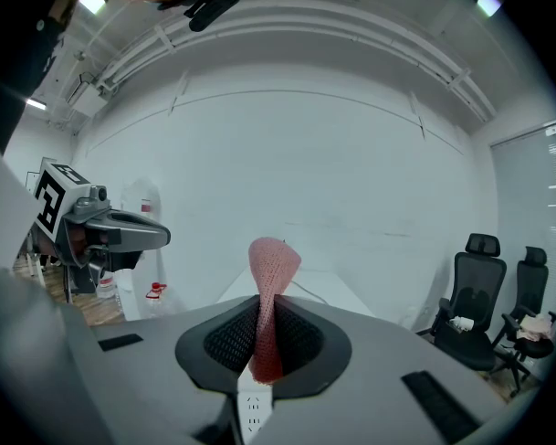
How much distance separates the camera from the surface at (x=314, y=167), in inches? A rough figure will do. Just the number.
36
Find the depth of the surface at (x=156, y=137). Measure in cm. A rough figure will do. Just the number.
97
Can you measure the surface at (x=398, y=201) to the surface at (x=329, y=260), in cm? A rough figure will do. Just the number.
71
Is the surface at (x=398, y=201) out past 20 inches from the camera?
yep
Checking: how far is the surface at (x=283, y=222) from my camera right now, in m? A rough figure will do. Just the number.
0.93
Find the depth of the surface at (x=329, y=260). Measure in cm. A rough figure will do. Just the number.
91
